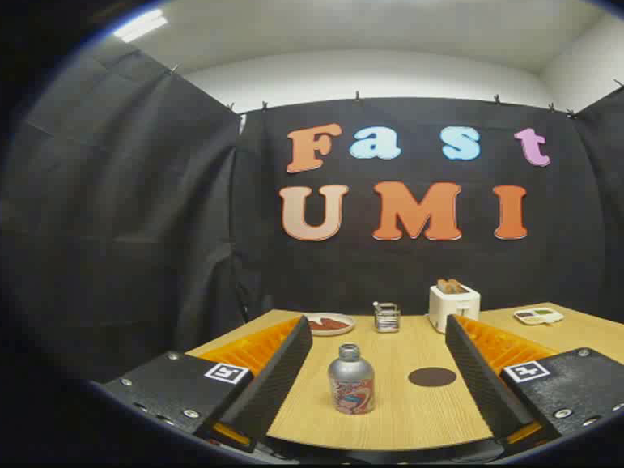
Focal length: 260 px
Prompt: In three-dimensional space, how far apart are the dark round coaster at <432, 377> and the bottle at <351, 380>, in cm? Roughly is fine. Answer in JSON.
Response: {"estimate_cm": 25}

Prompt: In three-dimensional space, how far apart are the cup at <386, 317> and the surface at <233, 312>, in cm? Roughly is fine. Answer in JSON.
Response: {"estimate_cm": 74}

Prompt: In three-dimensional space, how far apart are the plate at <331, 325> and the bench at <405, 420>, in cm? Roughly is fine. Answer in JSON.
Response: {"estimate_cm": 53}

